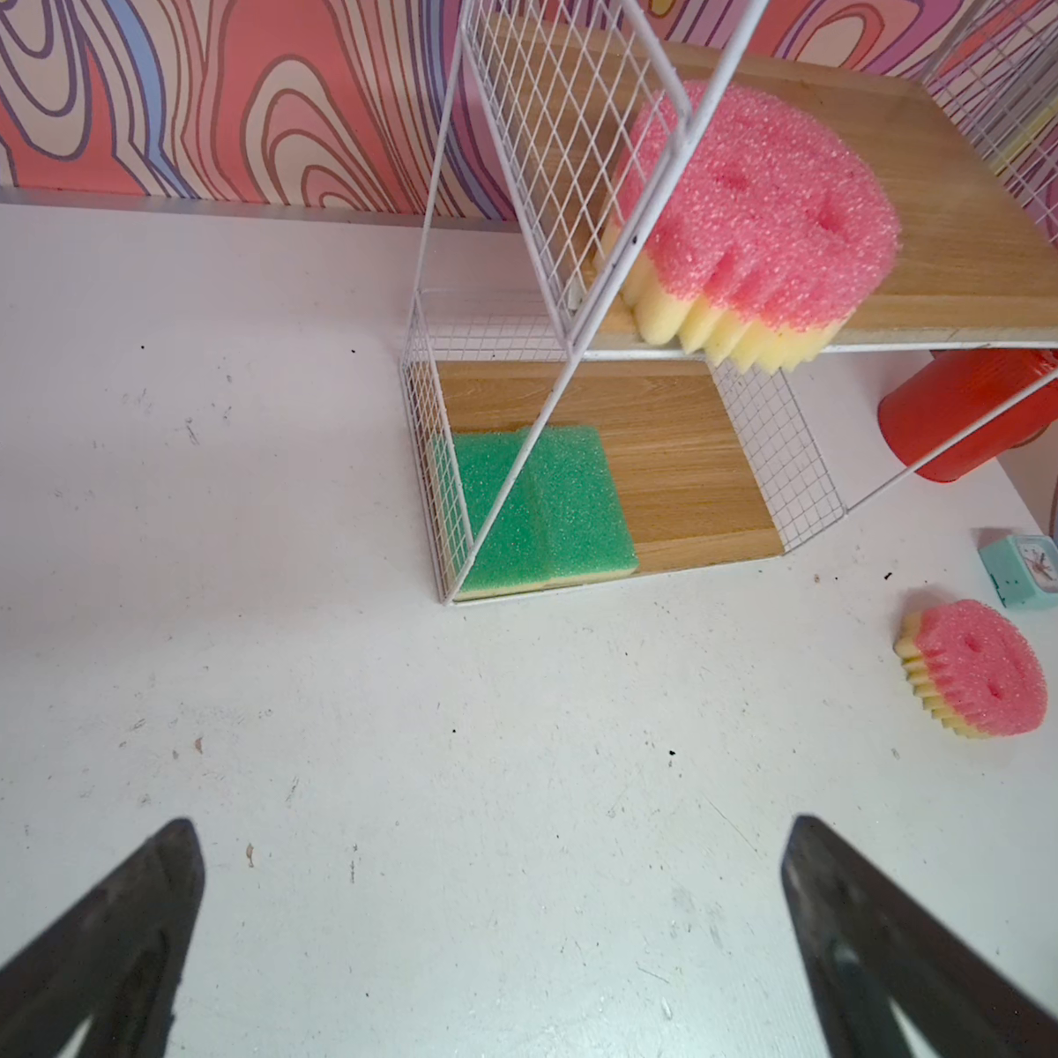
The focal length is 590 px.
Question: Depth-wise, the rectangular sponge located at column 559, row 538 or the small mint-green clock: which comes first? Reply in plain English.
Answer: From the camera's viewpoint, the closer of the rectangular sponge located at column 559, row 538 and the small mint-green clock is the rectangular sponge.

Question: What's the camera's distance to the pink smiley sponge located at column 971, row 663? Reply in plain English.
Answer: Looking through the camera, the pink smiley sponge located at column 971, row 663 is about 18.0 in away.

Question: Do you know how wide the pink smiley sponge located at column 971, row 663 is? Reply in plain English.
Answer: Measured across, the pink smiley sponge located at column 971, row 663 comes to 3.9 in.

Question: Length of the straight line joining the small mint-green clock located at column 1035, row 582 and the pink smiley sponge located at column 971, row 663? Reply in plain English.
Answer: A string stretched from the small mint-green clock located at column 1035, row 582 to the pink smiley sponge located at column 971, row 663 would measure 5.6 in.

